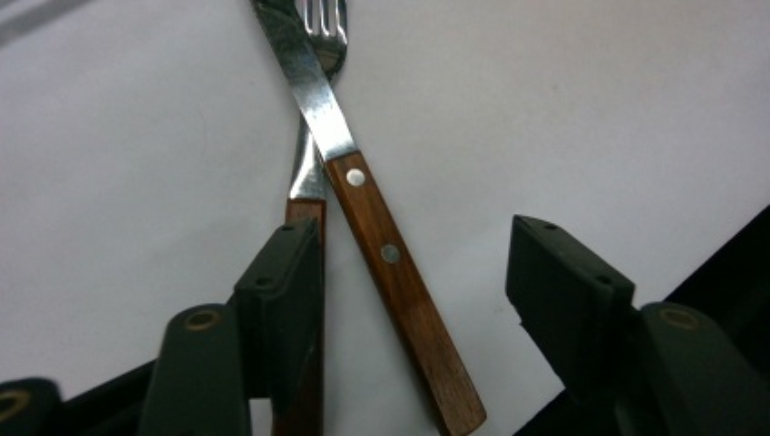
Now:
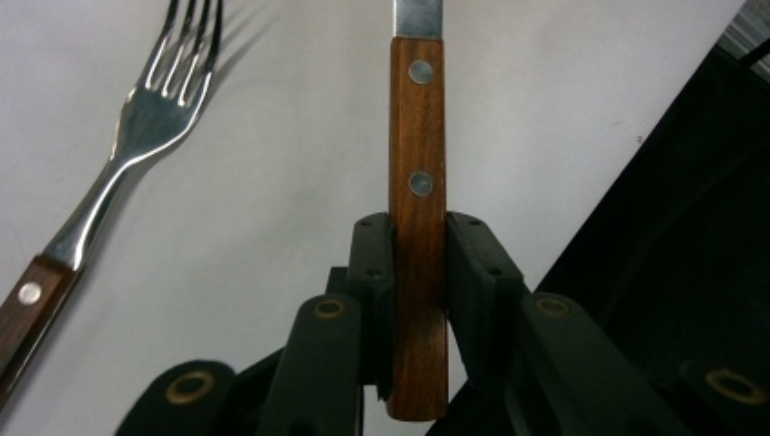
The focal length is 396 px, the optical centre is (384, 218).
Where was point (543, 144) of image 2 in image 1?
[698, 153]
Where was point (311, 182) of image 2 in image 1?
[473, 137]
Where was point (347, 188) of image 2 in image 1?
[506, 150]
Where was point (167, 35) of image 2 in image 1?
out of view
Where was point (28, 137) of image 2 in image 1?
[233, 41]
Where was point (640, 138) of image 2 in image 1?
out of view
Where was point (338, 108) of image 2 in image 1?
[509, 76]
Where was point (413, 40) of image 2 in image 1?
moved
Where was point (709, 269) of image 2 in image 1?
out of view
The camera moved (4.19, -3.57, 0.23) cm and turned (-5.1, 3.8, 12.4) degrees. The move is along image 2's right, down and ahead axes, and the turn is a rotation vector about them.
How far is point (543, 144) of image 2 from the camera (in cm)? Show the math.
Same point in image 1: (698, 153)
Lens distortion: small
Without the rotation = (698, 153) rotated by (5.1, -3.8, -12.4) degrees = (641, 58)
Parallax in x = 641 − 543 = 98 px
Pixels from centre = 641 − 384 = 257 px
Depth = (focal length × move right − pixels from centre × move ahead) / parallax = (396 × 4.19 − 257 × 0.23) / 98 = (1659.24 − 59.11) / 98 = 1600.13 / 98 = 16.3 cm
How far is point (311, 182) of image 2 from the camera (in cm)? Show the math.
Same point in image 1: (473, 137)
Lens distortion: small
Without the rotation = (473, 137) rotated by (5.1, -3.8, -12.4) degrees = (424, 86)
Parallax in x = 424 − 311 = 113 px
Pixels from centre = 424 − 384 = 40 px
Depth = (focal length × move right − pixels from centre × move ahead) / parallax = (396 × 4.19 − 40 × 0.23) / 113 = (1659.24 − 9.2) / 113 = 1650.04 / 113 = 14.6 cm
